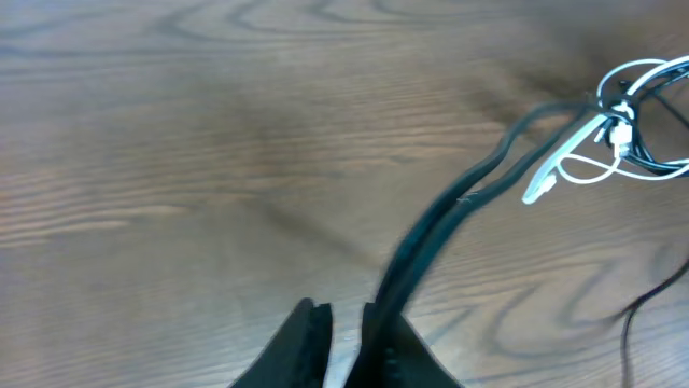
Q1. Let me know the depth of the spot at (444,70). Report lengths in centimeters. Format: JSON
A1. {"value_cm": 48.2}

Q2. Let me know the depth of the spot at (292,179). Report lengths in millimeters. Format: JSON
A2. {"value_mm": 407}

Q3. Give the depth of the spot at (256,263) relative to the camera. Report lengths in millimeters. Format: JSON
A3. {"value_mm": 374}

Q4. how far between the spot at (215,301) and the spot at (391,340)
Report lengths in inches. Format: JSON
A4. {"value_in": 12.9}

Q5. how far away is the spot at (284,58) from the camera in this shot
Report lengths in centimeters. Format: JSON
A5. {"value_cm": 45.6}

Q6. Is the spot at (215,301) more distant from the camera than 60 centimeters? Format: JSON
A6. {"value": false}

